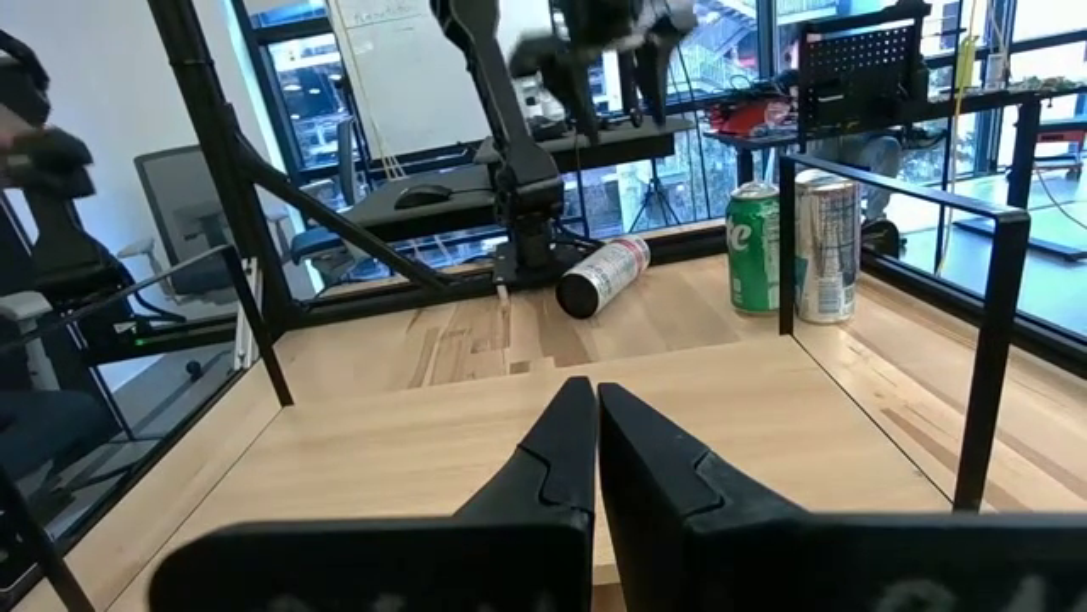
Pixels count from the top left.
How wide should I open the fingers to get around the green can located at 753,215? 4.6 centimeters
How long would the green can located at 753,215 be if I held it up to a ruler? 13.0 centimeters
